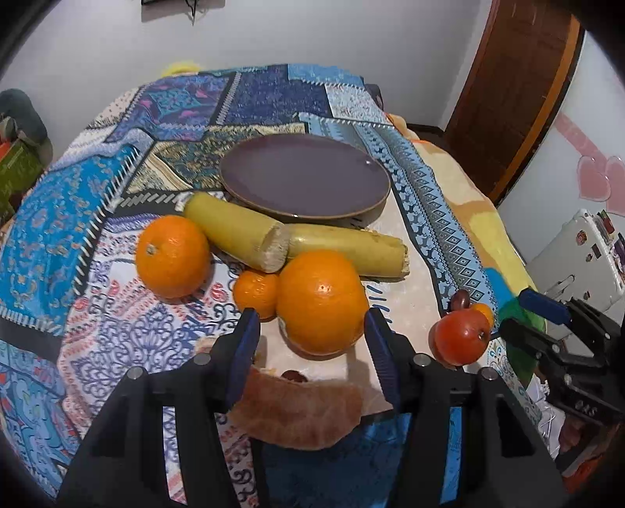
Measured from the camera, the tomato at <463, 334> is 14.3 centimetres away.
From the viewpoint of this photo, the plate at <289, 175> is 26.4 centimetres away.
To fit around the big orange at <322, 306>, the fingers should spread 5.2 centimetres.
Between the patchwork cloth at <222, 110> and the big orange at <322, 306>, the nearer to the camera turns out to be the big orange.
